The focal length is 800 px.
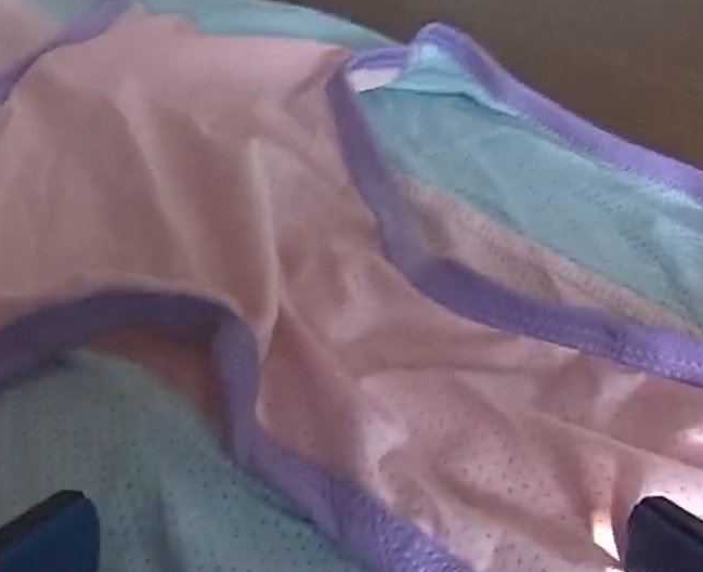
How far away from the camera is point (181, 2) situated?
35.6 centimetres

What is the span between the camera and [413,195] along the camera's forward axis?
0.238m

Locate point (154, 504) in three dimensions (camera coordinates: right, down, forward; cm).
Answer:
(-4.0, 4.4, 15.8)

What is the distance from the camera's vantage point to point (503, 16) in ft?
1.191

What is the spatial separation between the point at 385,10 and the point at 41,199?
0.196 meters

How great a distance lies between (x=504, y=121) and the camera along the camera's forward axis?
0.907 ft

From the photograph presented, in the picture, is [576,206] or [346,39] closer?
[576,206]

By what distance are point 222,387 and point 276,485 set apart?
29 mm

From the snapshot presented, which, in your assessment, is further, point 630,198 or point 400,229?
point 630,198

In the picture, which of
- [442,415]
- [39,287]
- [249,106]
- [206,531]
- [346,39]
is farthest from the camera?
[346,39]

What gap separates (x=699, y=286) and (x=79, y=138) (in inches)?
7.89

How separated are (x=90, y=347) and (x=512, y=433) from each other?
0.101 meters

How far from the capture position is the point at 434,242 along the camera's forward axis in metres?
0.223

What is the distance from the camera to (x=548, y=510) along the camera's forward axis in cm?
15.6

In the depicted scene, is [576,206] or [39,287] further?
[576,206]

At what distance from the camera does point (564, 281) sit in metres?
0.213

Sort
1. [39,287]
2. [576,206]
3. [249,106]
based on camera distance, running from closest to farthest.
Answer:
[39,287], [576,206], [249,106]

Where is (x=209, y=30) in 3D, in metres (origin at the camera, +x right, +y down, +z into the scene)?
(-0.059, -0.106, 0.320)

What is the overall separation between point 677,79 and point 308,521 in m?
0.263

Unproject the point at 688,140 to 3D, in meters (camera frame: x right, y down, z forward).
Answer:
(0.126, -0.056, 0.282)

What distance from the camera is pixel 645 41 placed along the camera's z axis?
35.4 centimetres

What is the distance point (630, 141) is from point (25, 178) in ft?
0.688

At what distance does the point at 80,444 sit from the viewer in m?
0.169
